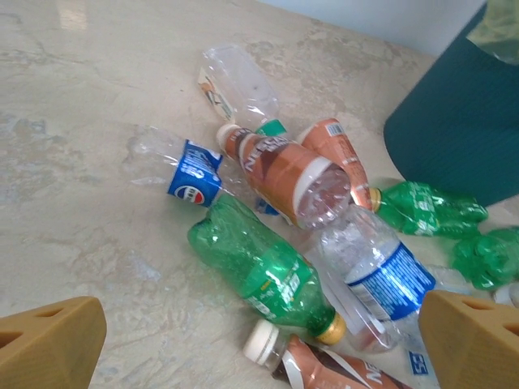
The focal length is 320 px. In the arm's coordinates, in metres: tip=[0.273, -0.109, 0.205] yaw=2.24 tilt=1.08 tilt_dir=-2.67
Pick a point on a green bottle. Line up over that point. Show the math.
Green bottle: pixel (255, 259)
Going straight down, the gripper lands at: (171, 364)
Gap right in the image: about 0.047 m
Gap up in the image: about 0.072 m
Image right, in the arm's axes = (cos(yaw), sin(yaw)) = (cos(2.24), sin(2.24)) = (-0.620, 0.784)
Image up, in the arm's axes = (-sin(yaw), cos(yaw)) = (-0.784, -0.620)
Move = gap right * image right + gap up * image up = 0.047 * (-0.620, 0.784) + 0.072 * (-0.784, -0.620) = (-0.086, -0.008) m
New position = tip + move = (0.273, -0.109) + (-0.086, -0.008) = (0.187, -0.117) m
Distance to move = sqrt((-0.086)^2 + (-0.008)^2) = 0.086 m
Lined up before the move (within 0.02 m)? 0.086 >= 0.02, so no
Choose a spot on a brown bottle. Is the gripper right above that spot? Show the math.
Brown bottle: pixel (305, 366)
Going straight down, the gripper lands at: (171, 364)
Gap right in the image: about 0.093 m
Gap up in the image: about -0.001 m
Image right, in the arm's axes = (cos(yaw), sin(yaw)) = (cos(2.24), sin(2.24)) = (-0.620, 0.784)
Image up, in the arm's axes = (-sin(yaw), cos(yaw)) = (-0.784, -0.620)
Move = gap right * image right + gap up * image up = 0.093 * (-0.620, 0.784) + (-0.001) * (-0.784, -0.620) = (-0.057, 0.074) m
New position = tip + move = (0.273, -0.109) + (-0.057, 0.074) = (0.216, -0.035) m
Distance to move = sqrt((-0.057)^2 + 0.074^2) = 0.093 m
Lined up (within 0.02 m)? 0.093 >= 0.02, so no
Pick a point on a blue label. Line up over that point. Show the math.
Blue label: pixel (393, 291)
Going straight down, the gripper lands at: (171, 364)
Gap right in the image: about 0.145 m
Gap up in the image: about 0.047 m
Image right, in the arm's axes = (cos(yaw), sin(yaw)) = (cos(2.24), sin(2.24)) = (-0.620, 0.784)
Image up, in the arm's axes = (-sin(yaw), cos(yaw)) = (-0.784, -0.620)
Move = gap right * image right + gap up * image up = 0.145 * (-0.620, 0.784) + 0.047 * (-0.784, -0.620) = (-0.127, 0.085) m
New position = tip + move = (0.273, -0.109) + (-0.127, 0.085) = (0.146, -0.024) m
Distance to move = sqrt((-0.127)^2 + 0.085^2) = 0.153 m
Lined up before the move (within 0.02 m)? 0.153 >= 0.02, so no
